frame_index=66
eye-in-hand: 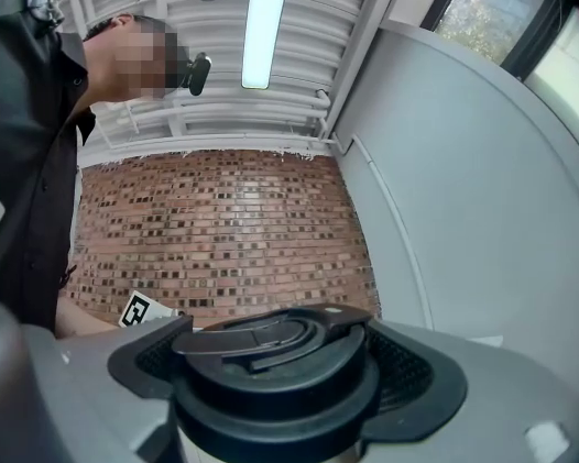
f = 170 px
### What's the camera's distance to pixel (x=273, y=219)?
121.0 cm

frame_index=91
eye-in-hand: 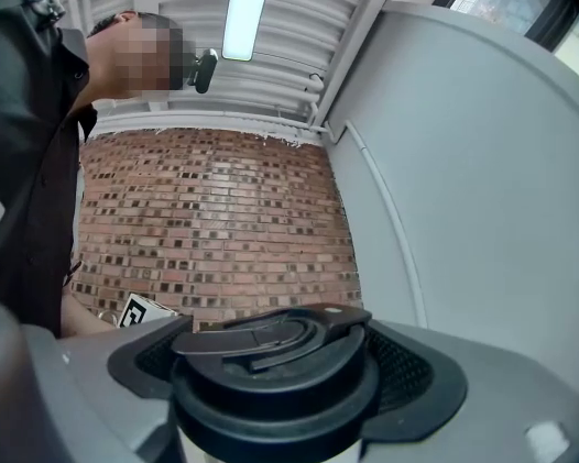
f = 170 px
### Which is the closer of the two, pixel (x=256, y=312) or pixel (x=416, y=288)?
Pixel (x=416, y=288)

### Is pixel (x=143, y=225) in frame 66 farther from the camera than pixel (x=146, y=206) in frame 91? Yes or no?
Yes

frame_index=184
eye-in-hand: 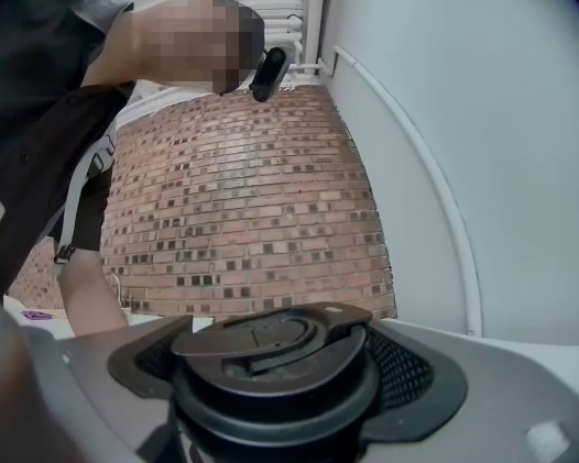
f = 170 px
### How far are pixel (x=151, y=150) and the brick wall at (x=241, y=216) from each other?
89.9 cm

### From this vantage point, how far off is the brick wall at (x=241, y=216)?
76.0 cm

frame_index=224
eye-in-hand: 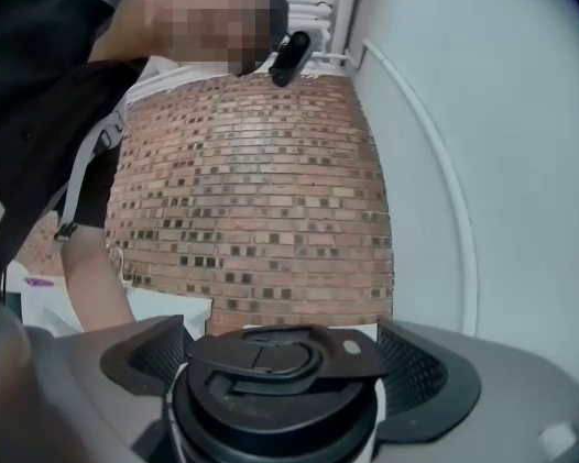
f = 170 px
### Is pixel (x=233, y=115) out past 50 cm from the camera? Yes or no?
Yes

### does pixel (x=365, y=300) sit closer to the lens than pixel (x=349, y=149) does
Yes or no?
Yes

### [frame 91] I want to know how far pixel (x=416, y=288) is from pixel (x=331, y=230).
61.1 cm

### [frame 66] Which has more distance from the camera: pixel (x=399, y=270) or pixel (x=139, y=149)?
Pixel (x=139, y=149)

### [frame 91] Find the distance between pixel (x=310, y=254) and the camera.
97.3 cm

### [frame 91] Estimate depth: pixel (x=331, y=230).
109.5 cm

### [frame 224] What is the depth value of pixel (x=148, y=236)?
69.7 cm

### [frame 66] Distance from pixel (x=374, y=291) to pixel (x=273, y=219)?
93.3 cm

